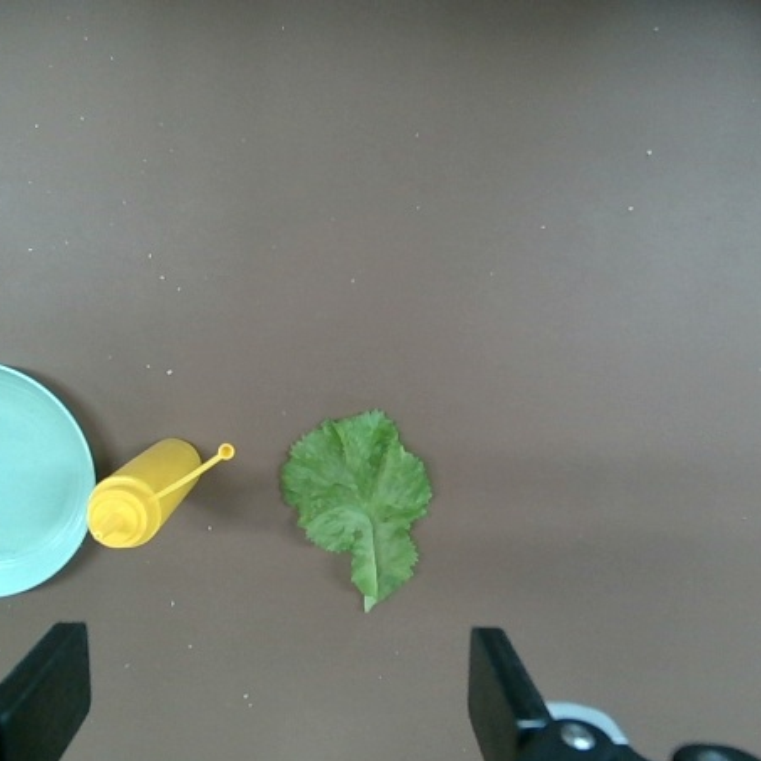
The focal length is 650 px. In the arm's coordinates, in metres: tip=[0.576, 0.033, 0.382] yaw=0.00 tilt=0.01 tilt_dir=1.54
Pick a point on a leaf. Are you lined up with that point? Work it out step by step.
Leaf: at (355, 486)
Going straight down, the gripper lands at: (311, 431)
Error right in the image ~ 0.036 m
Error up in the image ~ -0.046 m
Image right, in the arm's axes = (cos(yaw), sin(yaw)) = (cos(0.00), sin(0.00)) = (1.000, 0.000)
Image up, in the arm's axes = (-sin(yaw), cos(yaw)) = (0.000, 1.000)
Move = error right * image right + error up * image up = 0.036 * (1.000, 0.000) + (-0.046) * (0.000, 1.000) = (0.036, -0.046) m
Goal = tip + move = (0.576, 0.033) + (0.036, -0.046) = (0.612, -0.013) m
Distance to move = sqrt(0.036**2 + (-0.046)**2) = 0.058 m
Lined up (within 0.02 m)? 0.058 >= 0.02, so no
